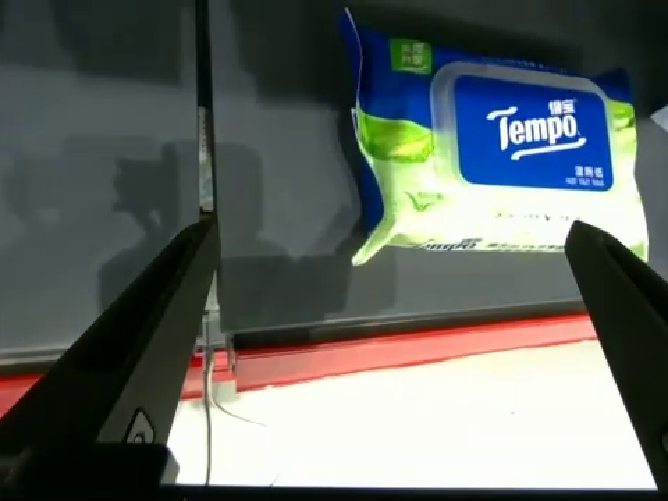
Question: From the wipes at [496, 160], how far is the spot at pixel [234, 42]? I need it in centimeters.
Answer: 16 centimeters.

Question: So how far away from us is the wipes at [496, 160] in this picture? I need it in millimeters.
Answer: 224 millimeters.

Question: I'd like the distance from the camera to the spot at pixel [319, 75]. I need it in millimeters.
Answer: 264 millimeters.

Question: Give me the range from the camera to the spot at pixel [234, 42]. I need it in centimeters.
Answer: 25 centimeters.

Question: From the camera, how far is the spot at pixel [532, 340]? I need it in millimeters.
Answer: 285 millimeters.

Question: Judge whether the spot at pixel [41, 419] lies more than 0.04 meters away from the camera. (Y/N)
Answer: Y.

